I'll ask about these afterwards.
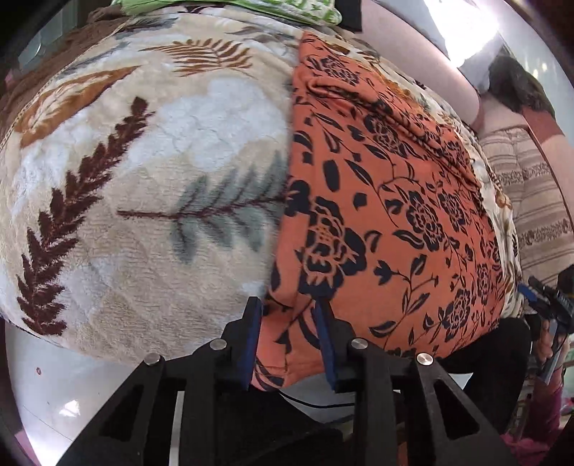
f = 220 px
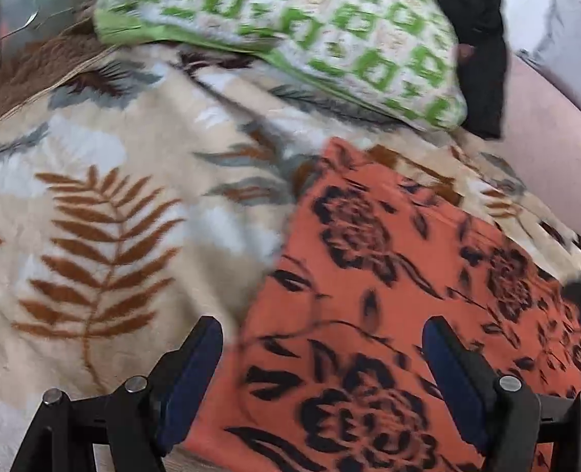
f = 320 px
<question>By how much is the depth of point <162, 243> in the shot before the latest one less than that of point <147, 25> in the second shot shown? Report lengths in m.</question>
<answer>0.174 metres</answer>
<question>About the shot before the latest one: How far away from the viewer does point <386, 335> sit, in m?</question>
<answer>0.162 metres</answer>
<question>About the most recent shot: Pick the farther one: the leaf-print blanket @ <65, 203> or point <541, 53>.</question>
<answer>point <541, 53></answer>
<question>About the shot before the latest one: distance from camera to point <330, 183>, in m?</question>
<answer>0.162 metres</answer>
